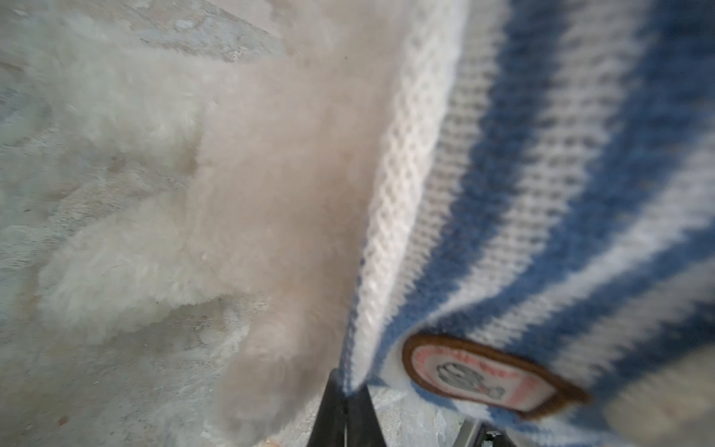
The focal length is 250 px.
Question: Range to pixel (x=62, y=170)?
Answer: 187 mm.

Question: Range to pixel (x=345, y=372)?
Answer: 76 mm.

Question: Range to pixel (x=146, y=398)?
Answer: 162 mm.

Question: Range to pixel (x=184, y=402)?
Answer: 173 mm.

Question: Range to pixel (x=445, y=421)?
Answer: 321 mm.

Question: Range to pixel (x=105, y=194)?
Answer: 197 mm.

